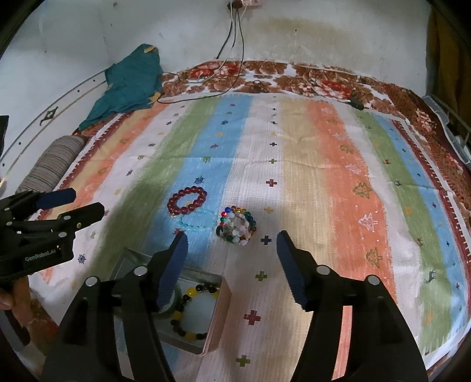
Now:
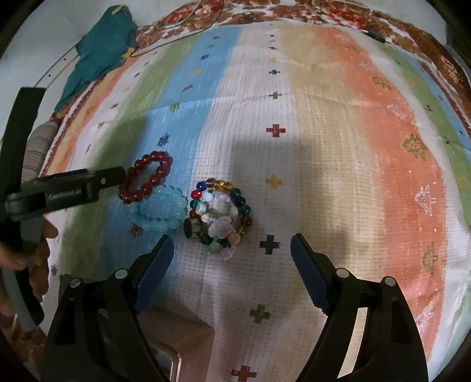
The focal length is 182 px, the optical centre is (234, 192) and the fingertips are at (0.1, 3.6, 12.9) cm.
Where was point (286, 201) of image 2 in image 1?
[275, 219]
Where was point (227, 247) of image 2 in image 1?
[243, 239]
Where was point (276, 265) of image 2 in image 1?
[270, 250]
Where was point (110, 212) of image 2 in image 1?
[157, 219]
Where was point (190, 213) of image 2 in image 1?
[220, 223]
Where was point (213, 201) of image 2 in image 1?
[234, 218]
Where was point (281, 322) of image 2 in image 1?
[274, 279]
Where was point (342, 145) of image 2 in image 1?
[309, 192]
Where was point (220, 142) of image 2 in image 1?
[238, 187]
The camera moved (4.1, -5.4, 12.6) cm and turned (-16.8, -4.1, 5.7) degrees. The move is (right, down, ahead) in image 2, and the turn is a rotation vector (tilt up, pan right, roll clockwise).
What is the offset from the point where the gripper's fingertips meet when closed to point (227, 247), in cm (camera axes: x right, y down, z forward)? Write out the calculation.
Same point in image 1: (243, 239)
Lens distortion: small
With the camera's turn undone = (243, 239) rotated by (16.8, 4.1, -5.7) degrees = (258, 183)
Parallax in y = 183 - 247 = -64 px
Pixels from centre = 183 - 192 = -9 px
Depth = (focal length * move down - pixels from centre * move ahead) / parallax = (182 * (-5.4) - (-9) * 12.6) / (-64) = (-982.8 - (-113.4)) / (-64) = -869.4 / (-64) = 13.6 cm
Right of the camera ≈ -0.6 cm
Down from the camera ≈ 4.3 cm
From the fingertips = (right, down, depth) - fingertips = (-0.6, 4.3, 13.6) - (0.1, 3.6, 12.9) = (-0.7, 0.7, 0.7) cm
Would closing now pinch that exact spot? yes
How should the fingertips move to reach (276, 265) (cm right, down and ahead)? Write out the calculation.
Same point in image 1: (270, 250)
Lens distortion: small
With the camera's turn undone = (270, 250) rotated by (16.8, 4.1, -5.7) degrees = (285, 191)
Parallax in y = 191 - 265 = -74 px
Pixels from centre = 191 - 192 = -1 px
Depth = (focal length * move down - pixels from centre * move ahead) / parallax = (182 * (-5.4) - (-1) * 12.6) / (-74) = (-982.8 - (-12.6)) / (-74) = -970.2 / (-74) = 13.1 cm
Right of the camera ≈ 3.3 cm
Down from the camera ≈ 5.8 cm
From the fingertips = (right, down, depth) - fingertips = (3.3, 5.8, 13.1) - (0.1, 3.6, 12.9) = (3.2, 2.2, 0.2) cm
Would closing now pinch that exact spot? no
